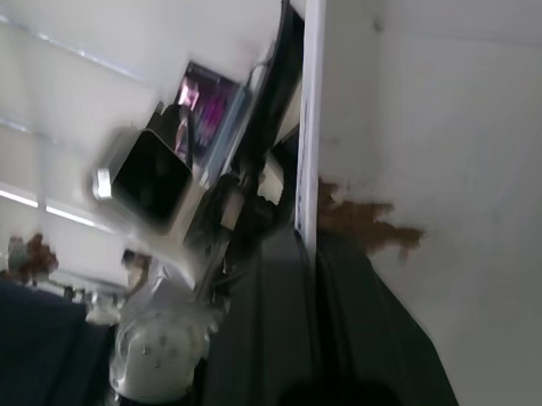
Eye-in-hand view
**Please determine how far apart point (313,313) and point (170,388) are.
A. 380 millimeters B. 267 millimeters**
B.

**Please report the distance between the lens and point (313,313).
A. 43 millimeters B. 70 millimeters C. 186 millimeters D. 114 millimeters**
B.

**Tell me the distance from the camera to point (364,289).
A. 24 millimeters B. 71 millimeters C. 42 millimeters**
B.

**Assess if point (170,388) is at a larger distance from the camera than point (382,176).
A. Yes B. No**
A.

